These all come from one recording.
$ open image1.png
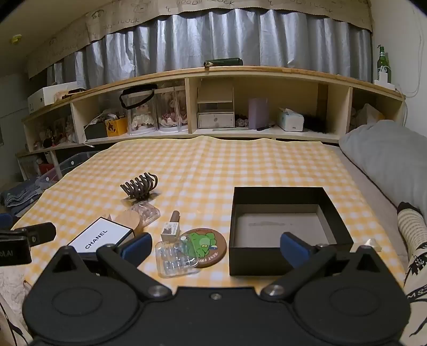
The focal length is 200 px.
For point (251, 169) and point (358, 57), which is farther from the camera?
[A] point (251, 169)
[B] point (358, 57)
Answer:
B
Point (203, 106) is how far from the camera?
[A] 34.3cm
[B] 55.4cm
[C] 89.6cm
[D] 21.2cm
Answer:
C
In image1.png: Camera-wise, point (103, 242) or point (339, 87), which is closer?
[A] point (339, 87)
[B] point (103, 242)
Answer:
B
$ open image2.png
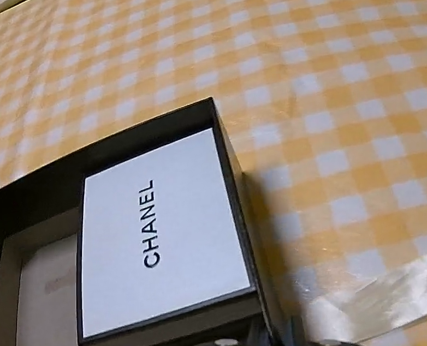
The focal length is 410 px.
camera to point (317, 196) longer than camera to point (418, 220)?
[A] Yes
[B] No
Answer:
A
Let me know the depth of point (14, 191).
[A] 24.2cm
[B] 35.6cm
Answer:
A
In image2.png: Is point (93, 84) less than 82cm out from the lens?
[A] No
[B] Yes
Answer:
B
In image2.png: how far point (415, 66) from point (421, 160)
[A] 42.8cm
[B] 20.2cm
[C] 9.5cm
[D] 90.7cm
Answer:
C
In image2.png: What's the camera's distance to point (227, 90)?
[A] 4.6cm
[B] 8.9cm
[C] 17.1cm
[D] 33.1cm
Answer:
D
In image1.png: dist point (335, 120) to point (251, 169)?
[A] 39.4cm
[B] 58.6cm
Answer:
B
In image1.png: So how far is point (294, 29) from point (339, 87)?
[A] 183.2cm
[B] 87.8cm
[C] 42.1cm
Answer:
C
